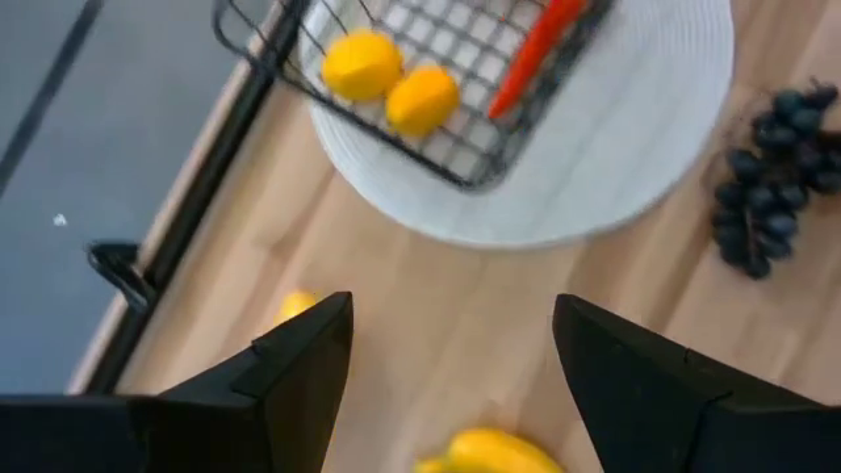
Relative to where the jaws point in the wrist view, the lemon @ (363, 61) is 75 millimeters up.
To grasp the lemon @ (363, 61), the jaws have to slide left.
In image space, the end effector points at the red chili after moving up.
Along the camera's viewing axis, the red chili is 360 millimeters out.
For the fingertips to be even with the lemon @ (363, 61), the arm must advance 283 millimeters.
The sideways correction needed to align the end effector with the red chili is 79 millimeters right.
